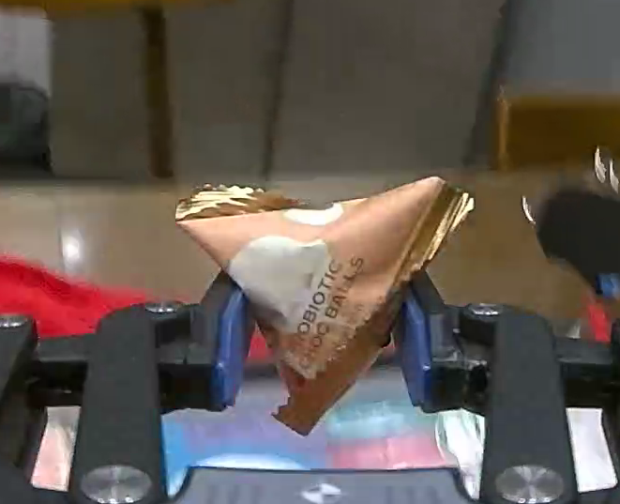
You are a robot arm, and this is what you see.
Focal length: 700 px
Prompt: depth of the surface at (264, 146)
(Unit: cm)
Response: About 141.5 cm.

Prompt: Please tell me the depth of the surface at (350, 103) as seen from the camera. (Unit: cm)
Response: Its depth is about 140.6 cm.

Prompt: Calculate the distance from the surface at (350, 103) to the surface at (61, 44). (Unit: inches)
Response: Around 23.1 in, point to point.

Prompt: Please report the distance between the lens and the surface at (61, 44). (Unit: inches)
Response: 46.1 in, roughly.

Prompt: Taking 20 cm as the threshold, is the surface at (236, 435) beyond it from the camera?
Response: yes

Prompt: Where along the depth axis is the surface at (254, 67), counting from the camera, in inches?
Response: It's about 51.1 in away.

